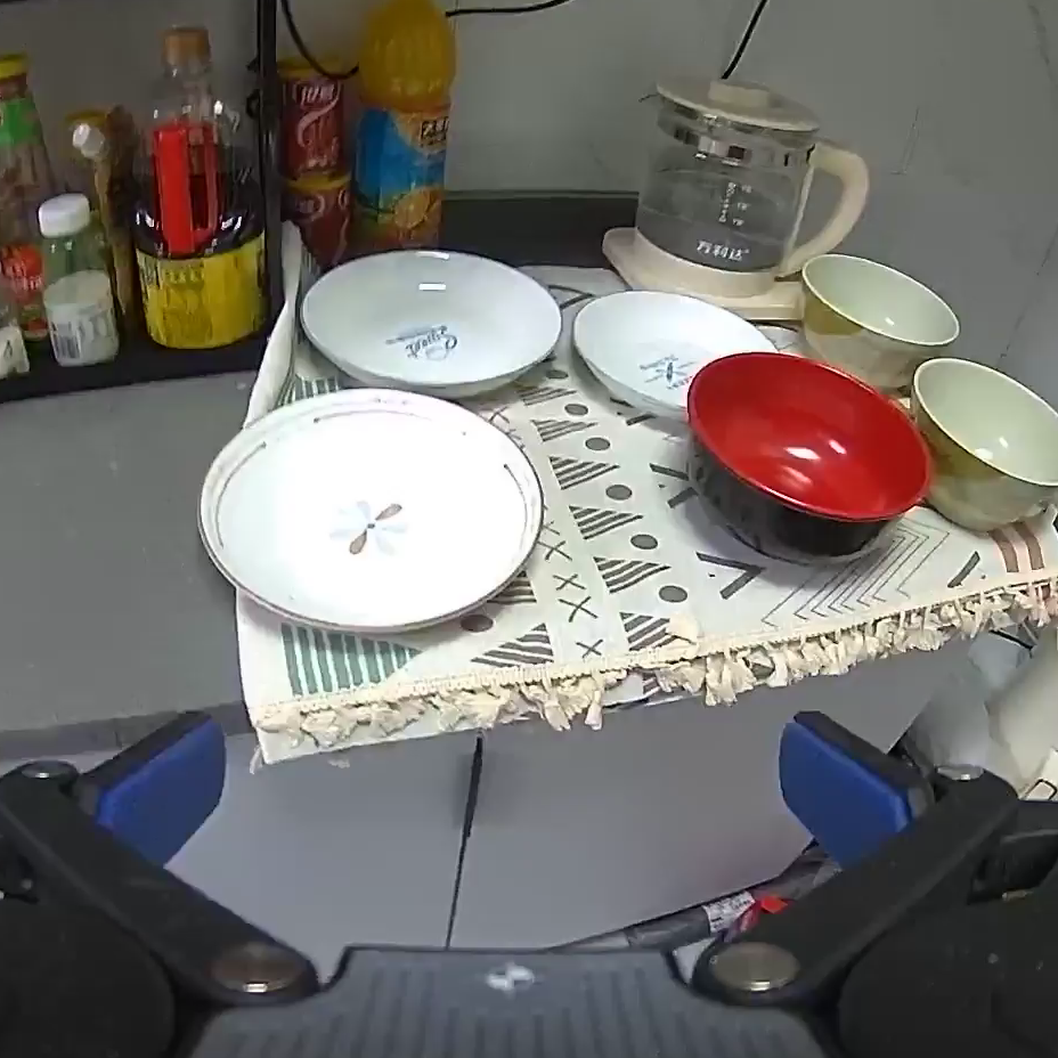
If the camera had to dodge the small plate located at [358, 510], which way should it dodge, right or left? Right.
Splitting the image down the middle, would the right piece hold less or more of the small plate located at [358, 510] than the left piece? Less.
